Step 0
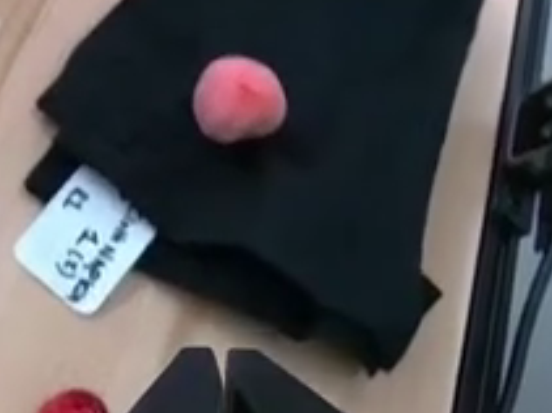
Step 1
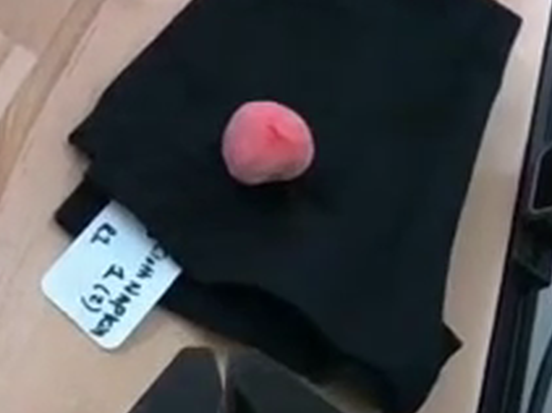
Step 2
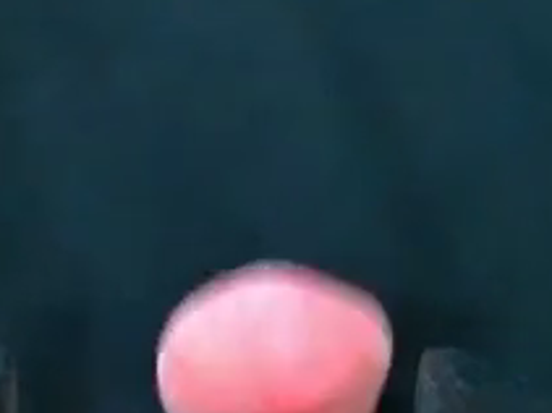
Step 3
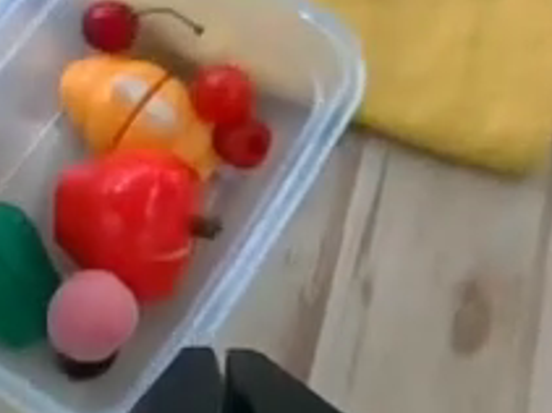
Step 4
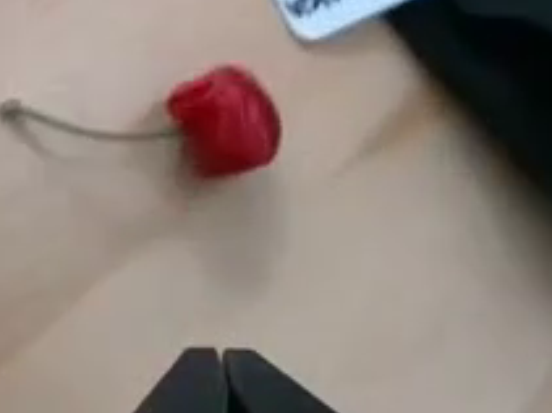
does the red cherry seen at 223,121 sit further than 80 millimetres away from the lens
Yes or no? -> Yes.
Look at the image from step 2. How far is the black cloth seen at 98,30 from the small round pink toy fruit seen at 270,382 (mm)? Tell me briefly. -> Straight line: 85 millimetres.
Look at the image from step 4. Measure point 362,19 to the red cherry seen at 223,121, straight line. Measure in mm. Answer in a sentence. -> It's about 56 millimetres.
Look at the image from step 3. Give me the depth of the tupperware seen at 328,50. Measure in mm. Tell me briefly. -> Looks like 314 millimetres.
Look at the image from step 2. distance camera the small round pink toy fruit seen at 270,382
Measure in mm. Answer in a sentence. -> The camera is 118 millimetres from the small round pink toy fruit seen at 270,382.
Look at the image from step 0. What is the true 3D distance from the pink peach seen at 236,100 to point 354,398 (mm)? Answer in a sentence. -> It's about 122 millimetres.
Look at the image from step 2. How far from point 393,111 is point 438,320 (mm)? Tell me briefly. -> approx 41 millimetres
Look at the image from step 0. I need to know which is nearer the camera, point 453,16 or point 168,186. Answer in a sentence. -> The closer one is point 168,186.
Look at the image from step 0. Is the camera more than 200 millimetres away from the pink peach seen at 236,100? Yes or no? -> Yes.
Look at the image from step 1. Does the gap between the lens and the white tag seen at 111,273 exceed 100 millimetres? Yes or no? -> Yes.
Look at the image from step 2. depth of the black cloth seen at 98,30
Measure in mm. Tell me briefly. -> Estimated at 167 millimetres.
